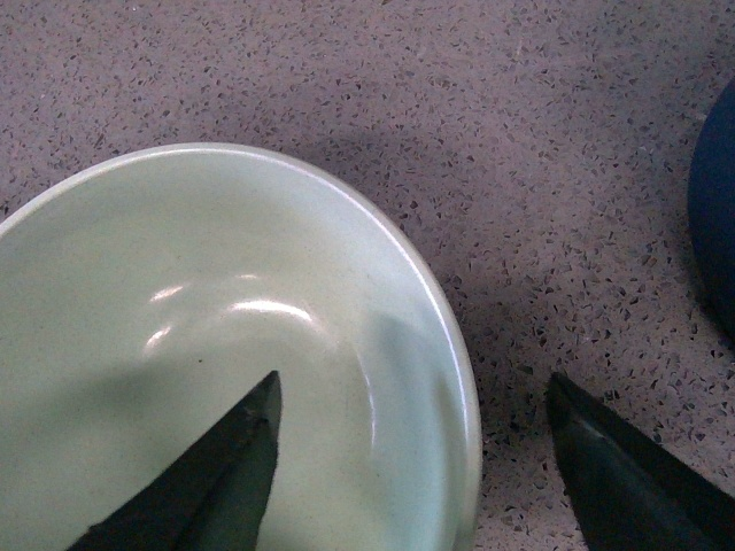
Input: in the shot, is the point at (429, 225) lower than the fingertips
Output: no
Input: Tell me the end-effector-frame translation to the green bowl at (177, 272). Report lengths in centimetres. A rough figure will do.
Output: 6 cm to the left, 0 cm up, 4 cm forward
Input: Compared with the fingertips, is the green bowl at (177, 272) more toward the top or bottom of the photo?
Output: top
